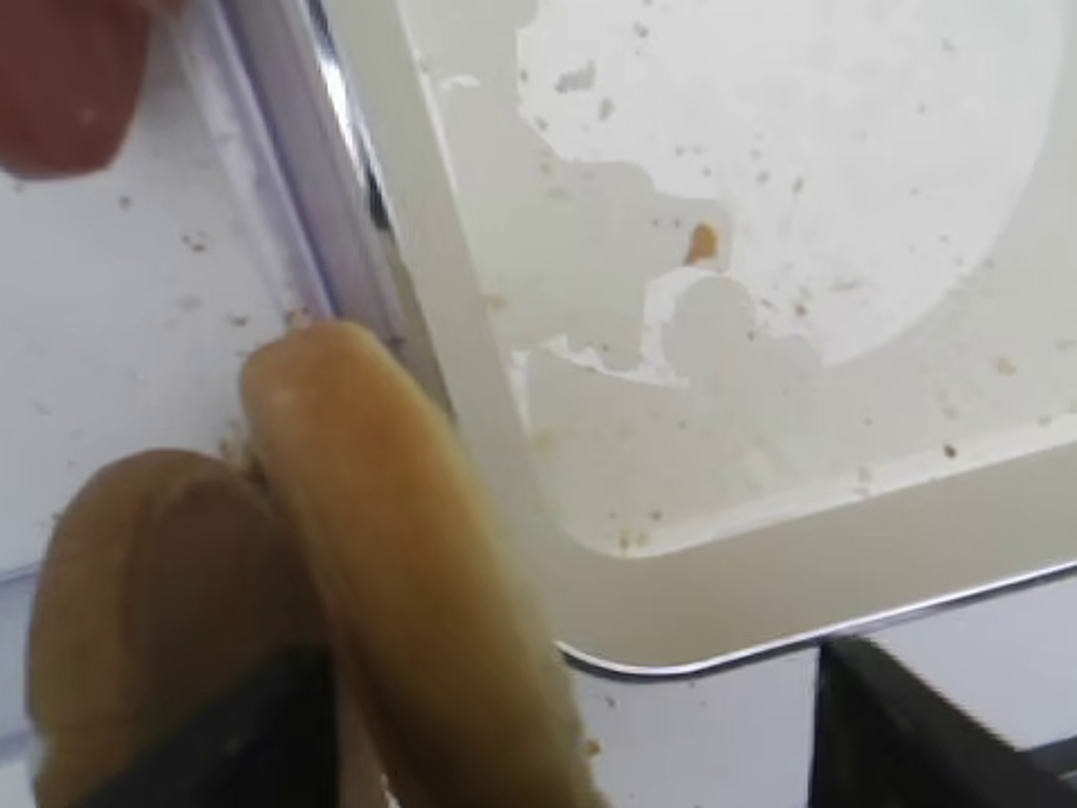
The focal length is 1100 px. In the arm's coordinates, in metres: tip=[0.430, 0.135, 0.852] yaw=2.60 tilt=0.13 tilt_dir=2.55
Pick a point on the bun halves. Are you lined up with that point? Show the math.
Bun halves: pixel (411, 656)
Where the gripper would land: (577, 720)
Error right in the picture ≈ -0.018 m
Error up in the picture ≈ 0.017 m
Picture right, in the arm's axes = (cos(yaw), sin(yaw)) = (cos(2.60), sin(2.60)) = (-0.857, 0.516)
Picture up, in the arm's axes = (-sin(yaw), cos(yaw)) = (-0.516, -0.857)
Move = error right × picture right + error up × picture up = -0.018 × (-0.857, 0.516) + 0.017 × (-0.516, -0.857) = (0.007, -0.024) m
New position = tip + move = (0.430, 0.135) + (0.007, -0.024) = (0.437, 0.111) m
Length of the move = √(0.007² + (-0.024)²) = 0.025 m
Lined up (within 0.02 m)? 0.025 ≥ 0.02, so no
